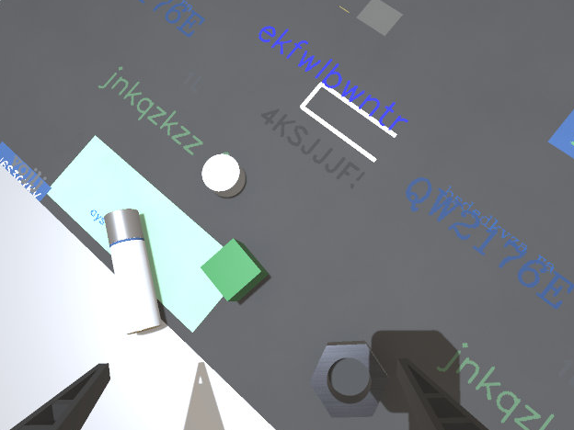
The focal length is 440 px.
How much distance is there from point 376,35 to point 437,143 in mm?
73

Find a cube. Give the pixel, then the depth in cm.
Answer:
[234,270], 21.5 cm

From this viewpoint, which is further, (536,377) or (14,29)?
(14,29)

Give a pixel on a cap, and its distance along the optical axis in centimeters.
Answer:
[223, 175], 23.3 centimeters

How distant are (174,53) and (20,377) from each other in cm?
20.7

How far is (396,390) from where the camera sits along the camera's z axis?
0.215 metres

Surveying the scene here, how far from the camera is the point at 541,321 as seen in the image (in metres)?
0.212

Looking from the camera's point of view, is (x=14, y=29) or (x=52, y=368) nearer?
(x=52, y=368)

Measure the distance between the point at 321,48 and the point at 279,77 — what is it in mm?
30

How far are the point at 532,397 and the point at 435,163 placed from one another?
12.3cm

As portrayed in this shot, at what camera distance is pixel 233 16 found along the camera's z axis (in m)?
0.266

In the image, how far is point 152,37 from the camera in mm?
272

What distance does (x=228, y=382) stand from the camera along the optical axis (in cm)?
22.7

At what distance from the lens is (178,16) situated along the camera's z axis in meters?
0.272

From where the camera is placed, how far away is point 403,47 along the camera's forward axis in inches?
9.76

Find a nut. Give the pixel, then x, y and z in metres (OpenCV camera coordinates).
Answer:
[338, 400], at (0.024, 0.086, 0.203)

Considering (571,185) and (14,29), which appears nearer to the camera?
(571,185)

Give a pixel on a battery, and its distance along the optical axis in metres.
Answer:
[132,271], 0.226 metres

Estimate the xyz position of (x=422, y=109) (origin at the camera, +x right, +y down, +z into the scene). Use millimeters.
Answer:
(74, -58, 240)

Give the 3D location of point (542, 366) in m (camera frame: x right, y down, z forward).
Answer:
(0.122, 0.072, 0.209)

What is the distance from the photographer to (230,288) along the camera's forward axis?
0.700ft
